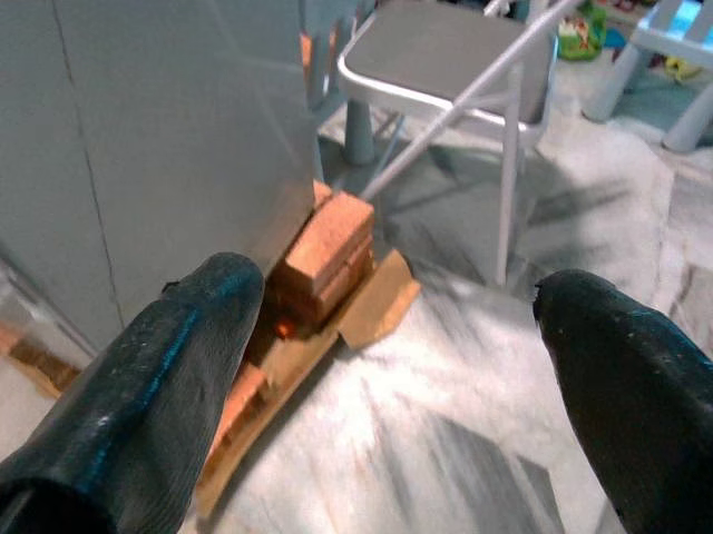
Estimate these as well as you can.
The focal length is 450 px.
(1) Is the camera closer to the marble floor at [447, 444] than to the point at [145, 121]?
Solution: No.
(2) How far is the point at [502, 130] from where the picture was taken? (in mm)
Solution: 704 millimetres or so.
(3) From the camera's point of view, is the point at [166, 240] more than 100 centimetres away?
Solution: No.
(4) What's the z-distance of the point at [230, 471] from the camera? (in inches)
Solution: That's 26.6 inches.
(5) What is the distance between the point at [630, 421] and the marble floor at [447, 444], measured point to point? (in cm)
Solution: Roughly 76.9 centimetres.
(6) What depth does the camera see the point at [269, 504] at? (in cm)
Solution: 70.7 centimetres or so.
